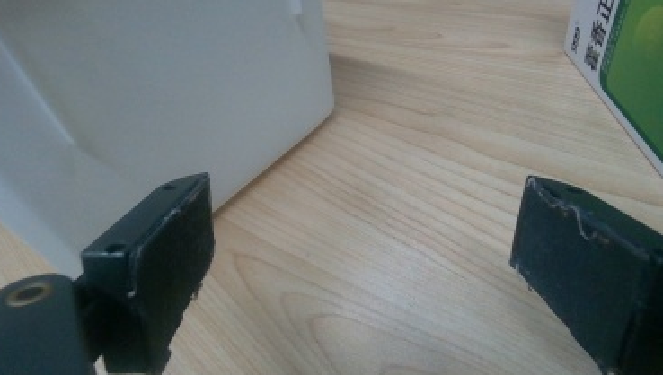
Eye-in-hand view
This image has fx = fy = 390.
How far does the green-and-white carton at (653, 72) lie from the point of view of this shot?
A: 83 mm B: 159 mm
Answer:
B: 159 mm
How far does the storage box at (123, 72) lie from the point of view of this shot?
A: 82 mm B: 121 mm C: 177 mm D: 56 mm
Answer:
B: 121 mm
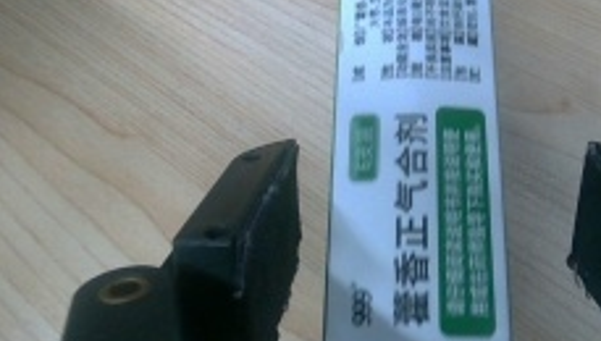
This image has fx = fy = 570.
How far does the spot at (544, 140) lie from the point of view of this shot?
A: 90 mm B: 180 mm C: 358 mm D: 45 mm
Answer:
B: 180 mm
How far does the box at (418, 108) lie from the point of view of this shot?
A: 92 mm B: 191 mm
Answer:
A: 92 mm
